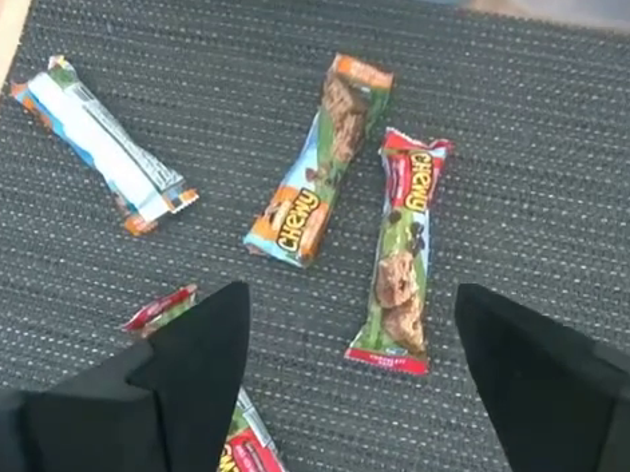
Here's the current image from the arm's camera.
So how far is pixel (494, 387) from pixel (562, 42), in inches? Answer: 9.6
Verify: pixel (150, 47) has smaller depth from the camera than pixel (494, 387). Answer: no
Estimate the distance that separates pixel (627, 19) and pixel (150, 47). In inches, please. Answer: 11.2
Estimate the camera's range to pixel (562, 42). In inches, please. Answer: 9.8
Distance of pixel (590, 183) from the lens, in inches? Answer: 9.2
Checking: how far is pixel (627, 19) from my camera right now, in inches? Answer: 9.8
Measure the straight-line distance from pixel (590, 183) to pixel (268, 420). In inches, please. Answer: 8.4
